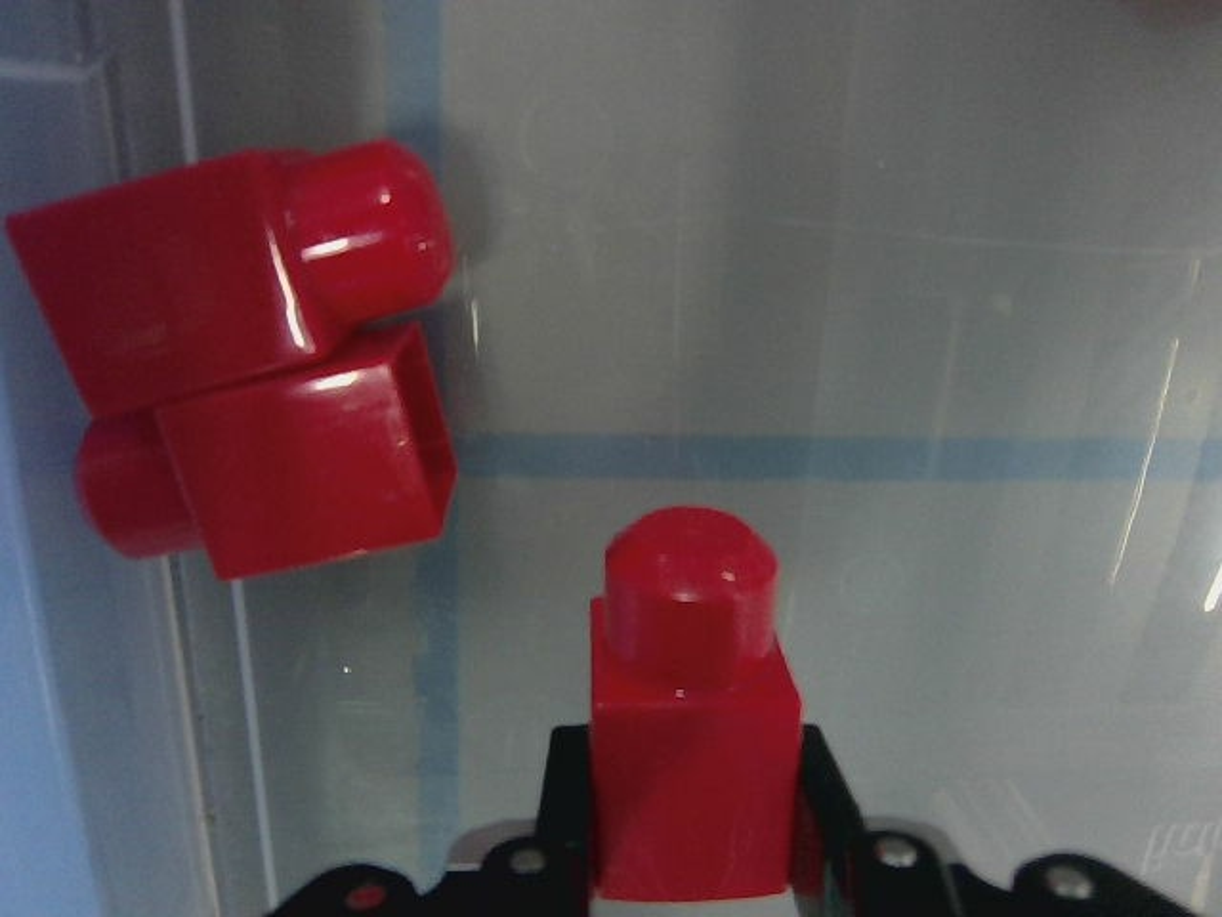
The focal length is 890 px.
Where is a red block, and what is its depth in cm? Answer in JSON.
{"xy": [697, 707], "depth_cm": 13.2}
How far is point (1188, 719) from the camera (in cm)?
25.0
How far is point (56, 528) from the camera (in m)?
0.17
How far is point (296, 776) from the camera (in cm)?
22.2
